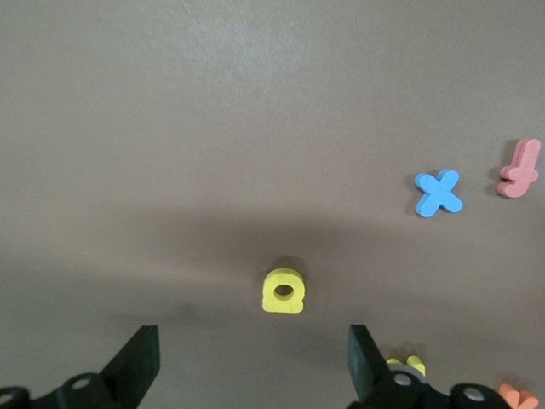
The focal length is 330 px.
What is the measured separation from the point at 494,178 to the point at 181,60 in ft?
0.620

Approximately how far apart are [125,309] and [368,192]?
161 millimetres

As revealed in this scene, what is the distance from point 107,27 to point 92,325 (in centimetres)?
16.9

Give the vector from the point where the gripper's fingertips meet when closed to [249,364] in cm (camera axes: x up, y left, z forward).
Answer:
(-3.7, 0.6, 4.5)

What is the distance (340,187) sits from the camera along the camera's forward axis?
190mm

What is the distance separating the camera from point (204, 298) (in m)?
0.199

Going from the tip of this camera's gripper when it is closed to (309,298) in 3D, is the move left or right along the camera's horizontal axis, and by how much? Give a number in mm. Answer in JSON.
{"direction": "right", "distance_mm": 31}

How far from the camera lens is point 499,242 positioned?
20.1 cm

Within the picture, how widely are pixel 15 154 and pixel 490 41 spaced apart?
26.5 centimetres

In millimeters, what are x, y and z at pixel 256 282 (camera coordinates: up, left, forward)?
(-45, 11, 199)

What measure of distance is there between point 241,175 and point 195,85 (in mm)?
53

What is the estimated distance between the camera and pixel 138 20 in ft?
0.550

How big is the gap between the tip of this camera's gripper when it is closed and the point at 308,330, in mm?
55

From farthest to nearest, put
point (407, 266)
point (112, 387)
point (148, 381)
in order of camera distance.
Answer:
point (407, 266), point (148, 381), point (112, 387)

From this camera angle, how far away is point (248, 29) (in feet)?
0.561

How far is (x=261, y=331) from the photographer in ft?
0.674

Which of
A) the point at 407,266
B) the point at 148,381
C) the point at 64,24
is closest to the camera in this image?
the point at 148,381

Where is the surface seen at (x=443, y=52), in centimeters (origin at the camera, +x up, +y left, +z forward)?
(8.5, -9.1, 17.7)

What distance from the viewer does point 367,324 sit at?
8.17 inches

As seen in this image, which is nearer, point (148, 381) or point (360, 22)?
point (148, 381)

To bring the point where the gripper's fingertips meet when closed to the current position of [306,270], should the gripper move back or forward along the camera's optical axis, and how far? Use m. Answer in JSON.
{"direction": "forward", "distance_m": 0.035}

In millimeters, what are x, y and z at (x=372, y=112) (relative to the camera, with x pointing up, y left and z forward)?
(53, -54, 182)

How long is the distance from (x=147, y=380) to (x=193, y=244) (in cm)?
7.5

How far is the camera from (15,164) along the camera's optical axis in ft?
0.586

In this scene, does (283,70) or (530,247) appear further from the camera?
(530,247)

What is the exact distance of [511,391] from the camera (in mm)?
215

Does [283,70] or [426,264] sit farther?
[426,264]
